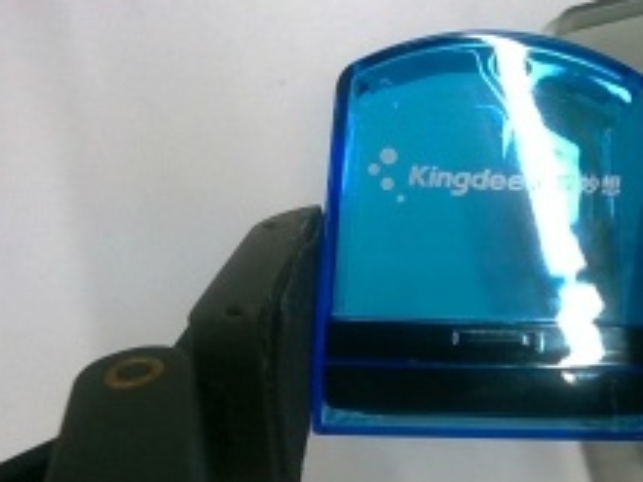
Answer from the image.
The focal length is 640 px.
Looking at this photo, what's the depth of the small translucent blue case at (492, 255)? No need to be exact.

approximately 0.09 m

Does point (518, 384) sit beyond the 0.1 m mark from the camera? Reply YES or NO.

NO

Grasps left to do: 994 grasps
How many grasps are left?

994 grasps

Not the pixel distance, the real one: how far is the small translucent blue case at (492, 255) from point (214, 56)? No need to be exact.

approximately 0.13 m

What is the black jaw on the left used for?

Gripping objects

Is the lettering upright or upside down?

The lettering is upright.

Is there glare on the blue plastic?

Yes

